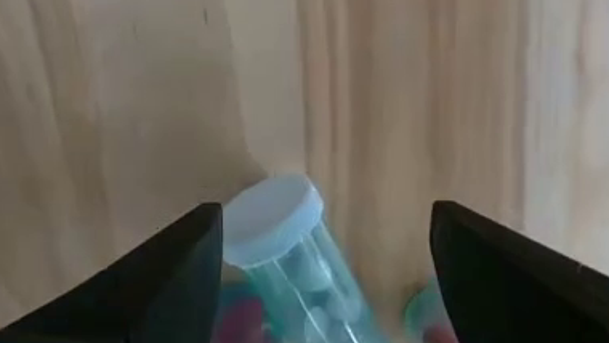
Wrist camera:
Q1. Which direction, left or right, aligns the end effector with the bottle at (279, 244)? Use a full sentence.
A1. With respect to the fingers, the bottle at (279, 244) is located on the left.

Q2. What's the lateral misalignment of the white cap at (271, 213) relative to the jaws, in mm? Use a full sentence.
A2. For the fingers to line up with the white cap at (271, 213), the hand should shift 14 mm to the left.

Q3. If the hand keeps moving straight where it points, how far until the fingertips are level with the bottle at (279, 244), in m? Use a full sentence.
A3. In the pointing direction, the distance still to close between the jaws and the bottle at (279, 244) is 0.006 m.

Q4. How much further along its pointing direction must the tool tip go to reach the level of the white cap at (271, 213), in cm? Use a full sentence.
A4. Projected onto the approach axis, the distance from the fingertips to the white cap at (271, 213) comes to 1.1 cm.

